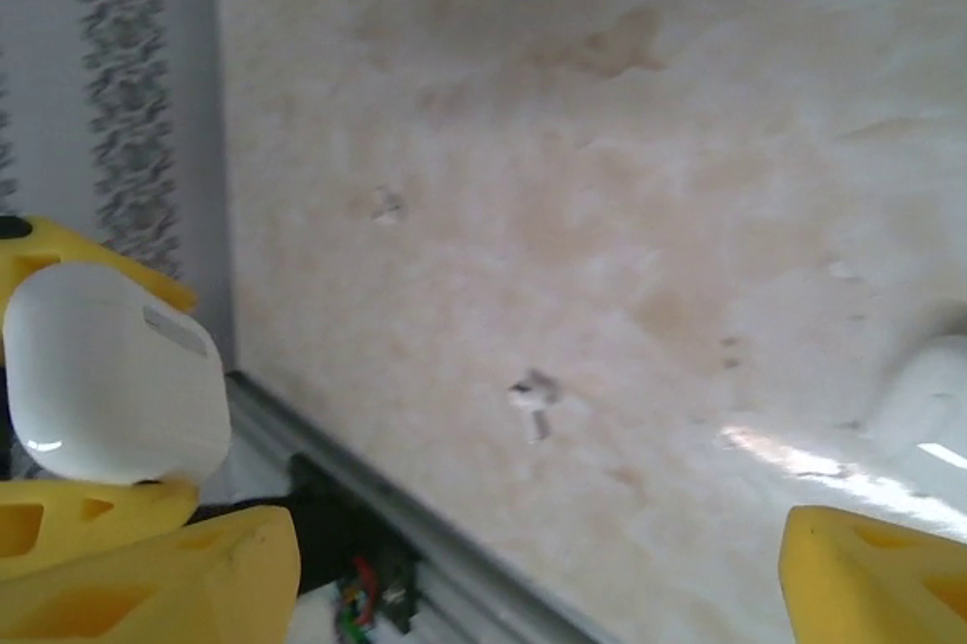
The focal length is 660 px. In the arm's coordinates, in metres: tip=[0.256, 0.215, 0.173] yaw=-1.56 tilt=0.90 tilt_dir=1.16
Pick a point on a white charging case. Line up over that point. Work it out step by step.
White charging case: at (117, 392)
Going straight down, the gripper lands at: (916, 367)
Gap right in the image ~ -0.077 m
Gap up in the image ~ 0.013 m (measured in the arm's xy plane; from this camera angle, the point appears below the landing spot)
Image right, in the arm's axes = (cos(yaw), sin(yaw)) = (cos(-1.56), sin(-1.56)) = (0.011, -1.000)
Image up, in the arm's axes = (-sin(yaw), cos(yaw)) = (1.000, 0.011)
Move = gap right * image right + gap up * image up = -0.077 * (0.011, -1.000) + 0.013 * (1.000, 0.011) = (0.012, 0.077) m
Target = tip + move = (0.256, 0.215) + (0.012, 0.077) = (0.268, 0.292) m
Distance to move = sqrt(0.012**2 + 0.077**2) = 0.078 m
Lined up before the move (within 0.02 m)? 0.078 >= 0.02, so no
